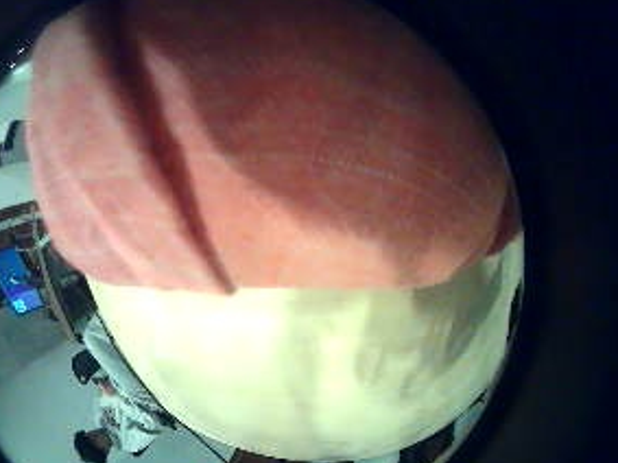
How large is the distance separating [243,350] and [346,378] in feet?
0.191

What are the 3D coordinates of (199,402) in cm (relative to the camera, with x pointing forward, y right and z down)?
(8.5, -9.0, 18.2)

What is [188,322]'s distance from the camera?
0.067 metres

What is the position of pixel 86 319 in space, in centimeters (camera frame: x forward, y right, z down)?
(36.3, -196.7, 79.7)

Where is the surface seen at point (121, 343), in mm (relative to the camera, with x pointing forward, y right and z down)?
(82, -235, 153)

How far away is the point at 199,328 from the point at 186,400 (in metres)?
0.157

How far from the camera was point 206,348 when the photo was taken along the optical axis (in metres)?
0.070

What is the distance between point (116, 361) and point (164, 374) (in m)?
0.776

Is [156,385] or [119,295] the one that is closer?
[119,295]

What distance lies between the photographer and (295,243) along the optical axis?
0.034 metres

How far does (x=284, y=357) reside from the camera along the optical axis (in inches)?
2.67

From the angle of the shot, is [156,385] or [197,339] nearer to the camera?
[197,339]

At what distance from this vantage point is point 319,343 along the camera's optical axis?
0.217ft

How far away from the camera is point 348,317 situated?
2.51 inches

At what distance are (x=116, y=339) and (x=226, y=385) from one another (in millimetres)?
204

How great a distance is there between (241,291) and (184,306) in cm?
4.2

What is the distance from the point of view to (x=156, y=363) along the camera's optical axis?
7.9 centimetres

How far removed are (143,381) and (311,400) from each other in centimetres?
29.5

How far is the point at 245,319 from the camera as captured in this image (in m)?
0.065

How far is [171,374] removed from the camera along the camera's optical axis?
80 mm
